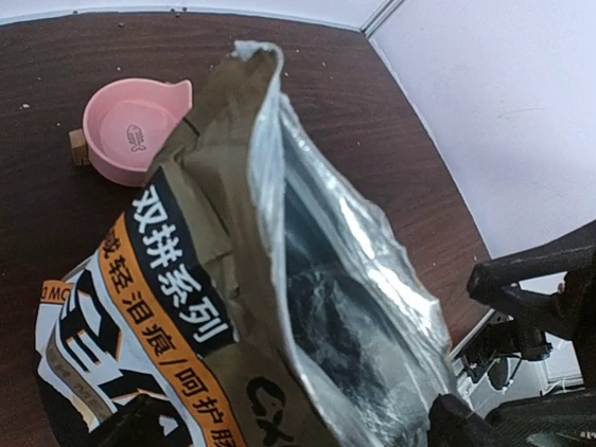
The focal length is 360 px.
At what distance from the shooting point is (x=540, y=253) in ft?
0.410

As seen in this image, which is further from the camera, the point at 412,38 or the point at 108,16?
the point at 412,38

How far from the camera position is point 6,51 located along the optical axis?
33.4cm

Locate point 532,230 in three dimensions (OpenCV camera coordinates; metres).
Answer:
(0.513, 0.012, 0.664)

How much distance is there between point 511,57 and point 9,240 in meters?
0.887

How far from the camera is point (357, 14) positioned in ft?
2.517

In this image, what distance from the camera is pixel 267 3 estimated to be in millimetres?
628

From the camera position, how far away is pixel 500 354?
1.794ft

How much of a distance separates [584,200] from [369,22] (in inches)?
26.12

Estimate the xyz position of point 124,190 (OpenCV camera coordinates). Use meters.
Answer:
(-0.192, -0.038, 0.362)

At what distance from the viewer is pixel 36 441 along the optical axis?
0.723ft

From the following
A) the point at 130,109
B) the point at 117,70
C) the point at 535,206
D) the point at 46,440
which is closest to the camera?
the point at 46,440

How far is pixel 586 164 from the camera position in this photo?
541mm

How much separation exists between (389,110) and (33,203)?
2.139 feet

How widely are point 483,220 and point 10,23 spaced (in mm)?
986

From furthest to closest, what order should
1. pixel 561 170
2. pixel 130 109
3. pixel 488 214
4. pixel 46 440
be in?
pixel 488 214 → pixel 561 170 → pixel 130 109 → pixel 46 440

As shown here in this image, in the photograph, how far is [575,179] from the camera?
0.568 m

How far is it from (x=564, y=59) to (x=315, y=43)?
0.514m

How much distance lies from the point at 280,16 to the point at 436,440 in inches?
29.89

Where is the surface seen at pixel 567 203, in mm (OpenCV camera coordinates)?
(556, -44, 591)

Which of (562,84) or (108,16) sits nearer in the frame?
(108,16)

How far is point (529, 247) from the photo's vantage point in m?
0.676

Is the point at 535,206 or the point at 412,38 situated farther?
the point at 412,38
